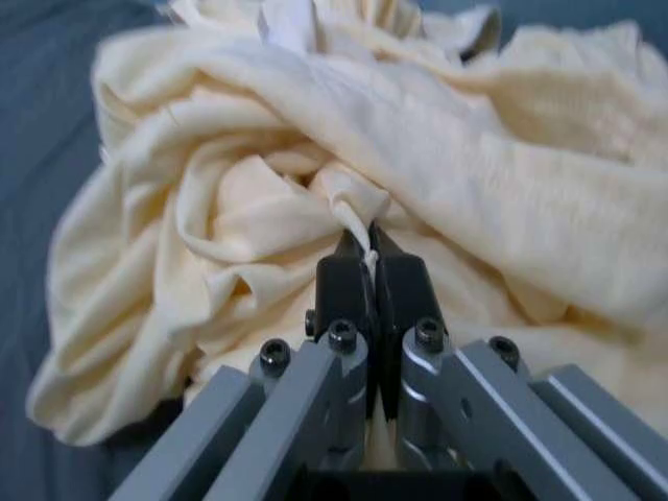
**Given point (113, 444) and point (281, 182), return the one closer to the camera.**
Point (281, 182)

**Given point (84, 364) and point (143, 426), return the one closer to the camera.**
Point (84, 364)

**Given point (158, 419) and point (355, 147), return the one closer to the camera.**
Point (355, 147)

